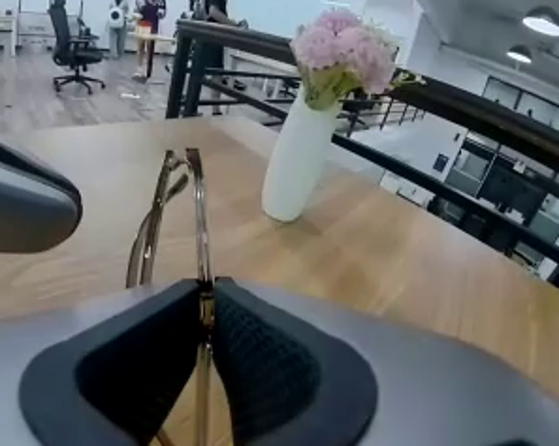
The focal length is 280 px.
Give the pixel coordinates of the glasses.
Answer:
[159,209]

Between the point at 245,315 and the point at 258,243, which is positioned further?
the point at 258,243

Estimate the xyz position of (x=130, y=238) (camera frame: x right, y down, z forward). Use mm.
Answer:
(-170, 25, 308)

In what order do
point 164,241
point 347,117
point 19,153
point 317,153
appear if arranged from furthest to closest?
point 347,117, point 317,153, point 164,241, point 19,153

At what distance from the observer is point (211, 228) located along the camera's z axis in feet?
1.226

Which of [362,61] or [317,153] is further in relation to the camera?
[317,153]

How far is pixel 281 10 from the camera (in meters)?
4.190

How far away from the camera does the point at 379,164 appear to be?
2.598ft

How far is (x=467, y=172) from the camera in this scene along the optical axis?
5.674 m

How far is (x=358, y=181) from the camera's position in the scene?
2.132ft

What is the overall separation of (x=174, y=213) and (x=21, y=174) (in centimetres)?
30.1

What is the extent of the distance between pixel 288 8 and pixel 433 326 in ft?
17.774

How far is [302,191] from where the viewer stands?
0.407m

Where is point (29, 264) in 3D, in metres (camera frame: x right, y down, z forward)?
(-0.241, 0.058, 0.222)

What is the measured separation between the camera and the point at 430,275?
43.7 cm

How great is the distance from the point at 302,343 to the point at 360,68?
26.3 cm

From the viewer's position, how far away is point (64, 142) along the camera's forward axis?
402 millimetres

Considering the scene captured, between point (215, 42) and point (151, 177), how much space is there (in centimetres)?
79.0
